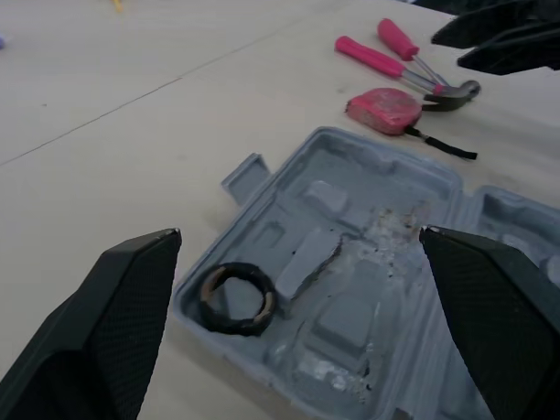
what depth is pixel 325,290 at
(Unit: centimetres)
19.7 cm
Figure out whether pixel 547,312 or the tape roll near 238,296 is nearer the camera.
pixel 547,312
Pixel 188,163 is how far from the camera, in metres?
0.271 m
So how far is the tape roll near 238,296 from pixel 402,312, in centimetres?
8.7 cm
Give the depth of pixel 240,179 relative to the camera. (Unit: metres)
0.242 m
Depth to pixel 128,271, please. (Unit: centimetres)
6.9 cm
